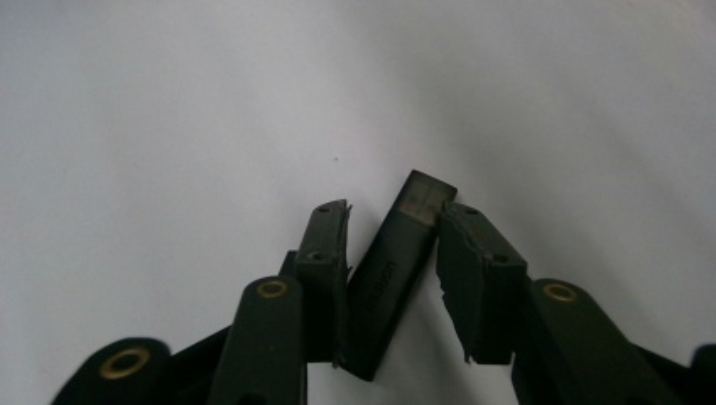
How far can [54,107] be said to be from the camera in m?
0.144

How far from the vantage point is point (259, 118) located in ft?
0.443

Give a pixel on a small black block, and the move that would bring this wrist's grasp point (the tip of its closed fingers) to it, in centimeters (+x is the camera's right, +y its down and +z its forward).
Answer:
(395, 262), offset (0.2, 1.1, -0.7)

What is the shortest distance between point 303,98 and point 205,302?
0.257 feet

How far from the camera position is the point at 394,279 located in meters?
0.104

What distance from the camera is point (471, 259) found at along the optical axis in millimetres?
71

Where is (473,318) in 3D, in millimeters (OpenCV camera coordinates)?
(23, 23, 71)

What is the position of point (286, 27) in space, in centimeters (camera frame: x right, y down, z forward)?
(-2.9, -7.1, 14.8)

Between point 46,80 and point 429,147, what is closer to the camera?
point 429,147

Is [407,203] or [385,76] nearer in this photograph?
[407,203]

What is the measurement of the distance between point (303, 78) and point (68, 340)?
11.7 cm

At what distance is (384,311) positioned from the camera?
0.102 meters

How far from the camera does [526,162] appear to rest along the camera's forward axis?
12.2 centimetres

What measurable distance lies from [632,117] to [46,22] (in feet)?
0.775

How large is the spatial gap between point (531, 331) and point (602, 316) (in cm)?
1.1

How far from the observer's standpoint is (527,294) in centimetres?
6.4

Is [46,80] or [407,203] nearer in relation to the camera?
[407,203]

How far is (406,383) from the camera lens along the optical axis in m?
0.104
